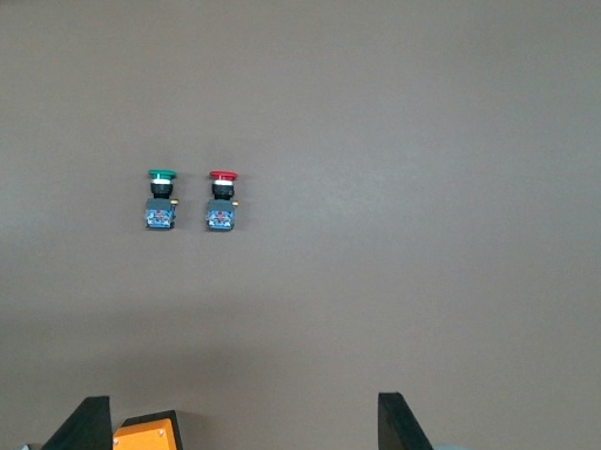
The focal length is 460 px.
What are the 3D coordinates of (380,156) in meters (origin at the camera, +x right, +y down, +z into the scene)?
(0.111, -0.095, 0.639)

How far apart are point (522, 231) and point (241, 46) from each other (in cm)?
46.9

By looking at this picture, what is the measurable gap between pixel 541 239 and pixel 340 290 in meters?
0.289

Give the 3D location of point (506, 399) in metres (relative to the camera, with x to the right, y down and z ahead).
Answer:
(0.288, 0.245, 0.643)

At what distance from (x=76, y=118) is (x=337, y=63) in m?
0.370

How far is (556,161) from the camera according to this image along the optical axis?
0.652 metres

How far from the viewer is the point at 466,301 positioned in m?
0.642

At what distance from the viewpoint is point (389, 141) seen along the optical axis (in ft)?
2.099

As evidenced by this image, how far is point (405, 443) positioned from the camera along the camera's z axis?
117mm

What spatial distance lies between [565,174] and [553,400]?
318 mm

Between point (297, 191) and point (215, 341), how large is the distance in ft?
0.780

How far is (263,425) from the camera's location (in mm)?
623

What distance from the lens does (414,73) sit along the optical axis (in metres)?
0.643

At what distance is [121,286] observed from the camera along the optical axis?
61.6 centimetres

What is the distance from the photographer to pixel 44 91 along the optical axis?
61.4cm

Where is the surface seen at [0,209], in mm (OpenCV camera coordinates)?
(-418, -22, 607)

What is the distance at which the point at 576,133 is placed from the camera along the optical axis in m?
0.654

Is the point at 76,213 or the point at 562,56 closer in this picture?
the point at 76,213

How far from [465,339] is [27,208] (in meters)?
0.638
